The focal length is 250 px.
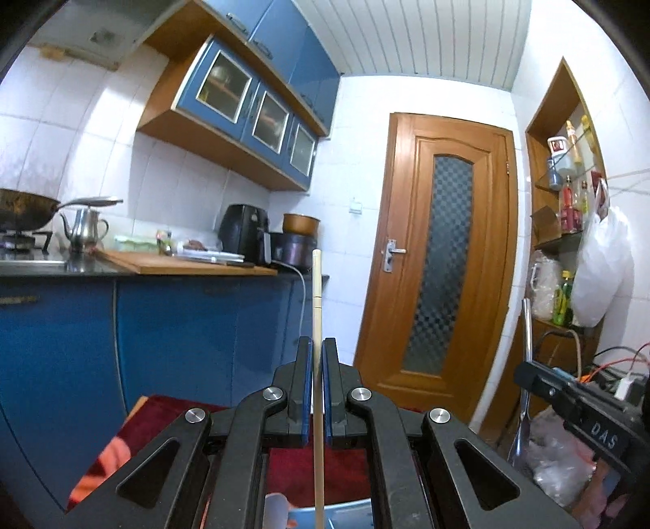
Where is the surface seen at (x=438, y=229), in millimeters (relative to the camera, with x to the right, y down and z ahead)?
(667, -274, 1273)

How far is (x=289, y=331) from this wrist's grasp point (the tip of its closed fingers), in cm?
117.2

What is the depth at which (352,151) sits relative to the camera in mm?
1504

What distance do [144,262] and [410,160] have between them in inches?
55.26

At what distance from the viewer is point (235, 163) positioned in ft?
3.85

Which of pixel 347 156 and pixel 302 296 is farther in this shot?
pixel 347 156

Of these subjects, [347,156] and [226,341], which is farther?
[347,156]

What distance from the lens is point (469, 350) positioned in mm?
1224

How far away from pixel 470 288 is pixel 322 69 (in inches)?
65.42

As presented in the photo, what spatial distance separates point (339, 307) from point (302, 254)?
0.41m

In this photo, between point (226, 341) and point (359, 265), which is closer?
point (226, 341)

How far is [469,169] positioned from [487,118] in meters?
0.48

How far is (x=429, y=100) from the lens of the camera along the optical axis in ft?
4.20

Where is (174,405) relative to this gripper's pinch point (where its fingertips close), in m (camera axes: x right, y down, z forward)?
(-0.246, 0.182, 0.204)

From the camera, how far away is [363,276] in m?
1.49

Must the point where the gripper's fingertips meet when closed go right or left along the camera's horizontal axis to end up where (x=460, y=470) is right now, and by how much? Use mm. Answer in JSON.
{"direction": "right", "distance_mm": 35}

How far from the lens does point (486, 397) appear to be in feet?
3.77

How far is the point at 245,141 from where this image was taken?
96.2cm

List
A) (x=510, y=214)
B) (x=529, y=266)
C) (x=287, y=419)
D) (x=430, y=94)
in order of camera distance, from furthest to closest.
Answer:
(x=430, y=94)
(x=510, y=214)
(x=529, y=266)
(x=287, y=419)

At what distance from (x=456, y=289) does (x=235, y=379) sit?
1204 millimetres

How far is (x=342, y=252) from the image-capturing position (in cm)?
154.0

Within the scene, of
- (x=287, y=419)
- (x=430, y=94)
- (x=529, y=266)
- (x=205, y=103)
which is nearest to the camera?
(x=287, y=419)

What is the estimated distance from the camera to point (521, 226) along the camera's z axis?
1109mm

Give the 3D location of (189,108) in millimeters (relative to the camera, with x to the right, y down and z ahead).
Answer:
(-463, -603, 654)

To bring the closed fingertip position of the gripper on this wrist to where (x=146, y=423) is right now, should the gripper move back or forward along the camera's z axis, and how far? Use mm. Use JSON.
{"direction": "forward", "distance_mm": 132}

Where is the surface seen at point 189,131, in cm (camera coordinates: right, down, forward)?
(-52.6, -59.3, 78.5)

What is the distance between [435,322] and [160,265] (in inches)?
52.13
